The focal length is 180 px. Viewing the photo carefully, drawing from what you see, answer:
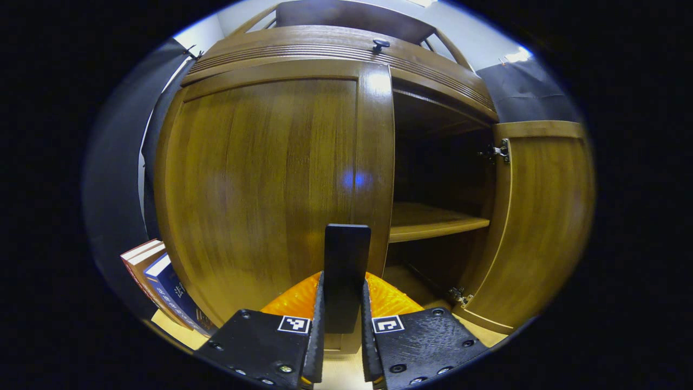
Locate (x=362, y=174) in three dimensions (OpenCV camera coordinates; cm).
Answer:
(1.7, -2.3, 14.9)

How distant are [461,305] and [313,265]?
38.6cm

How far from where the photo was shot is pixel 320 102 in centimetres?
14.0

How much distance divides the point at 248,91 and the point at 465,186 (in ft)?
1.380

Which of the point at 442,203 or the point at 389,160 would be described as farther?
the point at 442,203

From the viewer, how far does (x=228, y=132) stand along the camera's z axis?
13.0 centimetres

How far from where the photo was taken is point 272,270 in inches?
6.17

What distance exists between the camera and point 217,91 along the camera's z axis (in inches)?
4.58

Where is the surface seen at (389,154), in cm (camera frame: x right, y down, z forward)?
(4.0, -4.3, 14.4)

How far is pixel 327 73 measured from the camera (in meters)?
0.129

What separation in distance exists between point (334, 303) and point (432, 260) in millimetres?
401

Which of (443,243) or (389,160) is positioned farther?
(443,243)

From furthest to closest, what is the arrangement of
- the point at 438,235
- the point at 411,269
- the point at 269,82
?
the point at 411,269 > the point at 438,235 > the point at 269,82

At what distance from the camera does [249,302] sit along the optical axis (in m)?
0.156

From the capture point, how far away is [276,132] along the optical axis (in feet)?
0.459

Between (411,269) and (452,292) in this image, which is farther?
(411,269)

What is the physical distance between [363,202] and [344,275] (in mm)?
72

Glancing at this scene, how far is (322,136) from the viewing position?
146 mm

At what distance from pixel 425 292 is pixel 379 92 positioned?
20.34 inches

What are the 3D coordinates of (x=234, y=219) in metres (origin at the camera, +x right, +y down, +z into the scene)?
(-0.105, 0.024, 0.143)

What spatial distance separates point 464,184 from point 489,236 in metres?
0.141

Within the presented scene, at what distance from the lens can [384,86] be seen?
132 mm

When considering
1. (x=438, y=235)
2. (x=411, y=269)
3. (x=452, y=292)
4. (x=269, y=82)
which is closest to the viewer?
(x=269, y=82)
